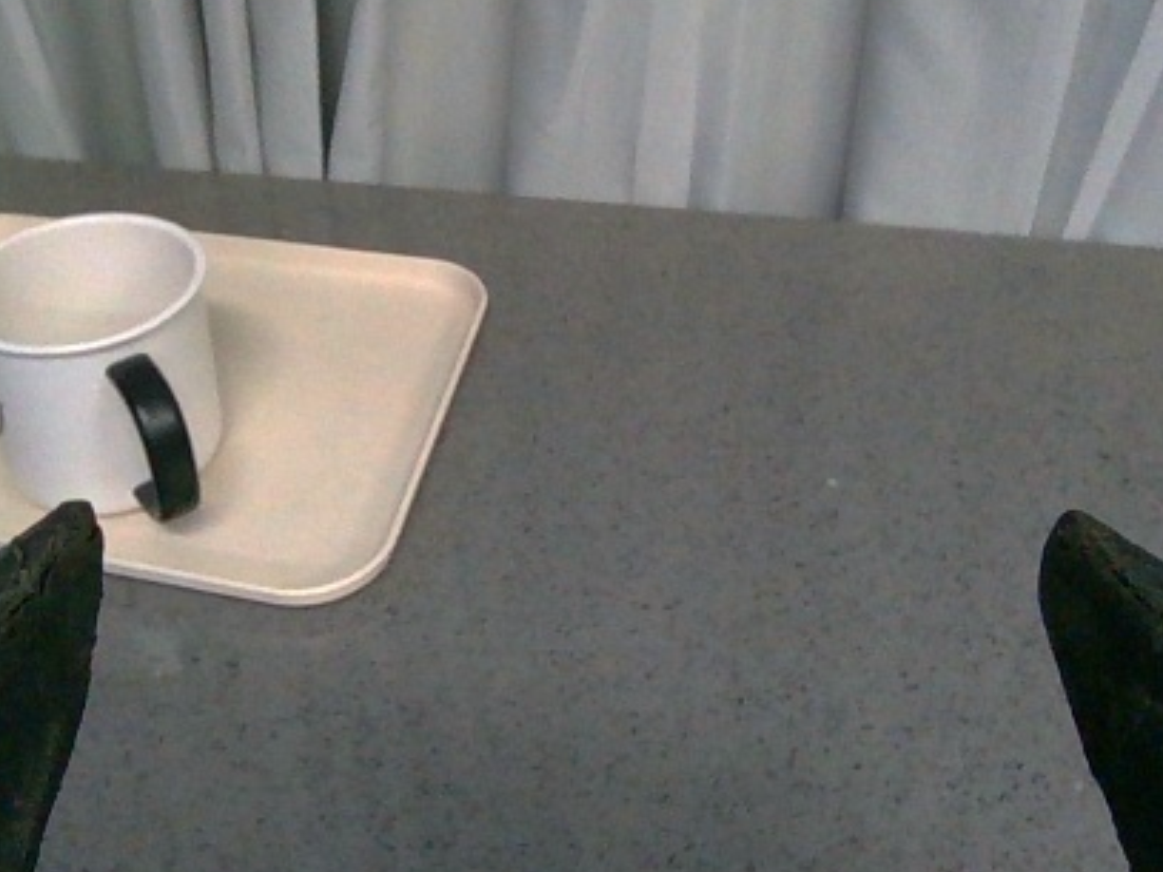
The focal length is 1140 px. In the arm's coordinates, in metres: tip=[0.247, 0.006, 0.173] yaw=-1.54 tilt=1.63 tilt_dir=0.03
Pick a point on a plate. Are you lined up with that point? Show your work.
Plate: pixel (340, 417)
Where the gripper would land, going straight down: below the picture
Offset right in the picture ≈ -0.073 m
Offset up in the picture ≈ 0.332 m
Picture right, in the arm's axes = (cos(yaw), sin(yaw)) = (cos(-1.54), sin(-1.54)) = (0.031, -1.000)
Picture up, in the arm's axes = (-sin(yaw), cos(yaw)) = (1.000, 0.031)
Move = offset right × picture right + offset up × picture up = -0.073 × (0.031, -1.000) + 0.332 × (1.000, 0.031) = (0.330, 0.083) m
Goal = tip + move = (0.247, 0.006) + (0.330, 0.083) = (0.577, 0.089) m
Length of the move = √(0.330² + 0.083²) = 0.340 m
Lined up (within 0.02 m)? 0.340 ≥ 0.02, so no
